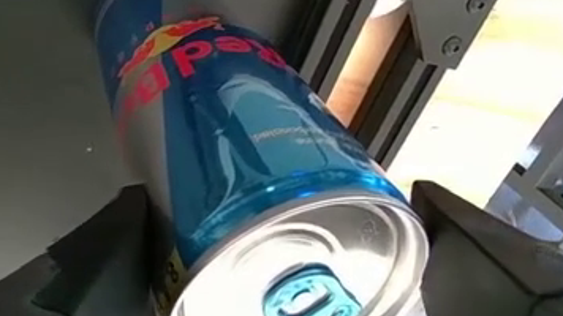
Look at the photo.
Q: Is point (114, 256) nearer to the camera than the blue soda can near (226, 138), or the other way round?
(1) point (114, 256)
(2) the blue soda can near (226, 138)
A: (1) point (114, 256)
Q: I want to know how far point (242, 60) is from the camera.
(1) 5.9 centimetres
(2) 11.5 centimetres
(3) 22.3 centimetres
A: (2) 11.5 centimetres
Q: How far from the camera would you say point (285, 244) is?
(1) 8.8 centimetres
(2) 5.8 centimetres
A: (1) 8.8 centimetres
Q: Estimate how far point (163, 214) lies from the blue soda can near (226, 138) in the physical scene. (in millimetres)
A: 18 millimetres
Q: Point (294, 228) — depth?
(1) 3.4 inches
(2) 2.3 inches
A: (1) 3.4 inches
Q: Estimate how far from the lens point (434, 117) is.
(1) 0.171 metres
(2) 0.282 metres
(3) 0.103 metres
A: (2) 0.282 metres
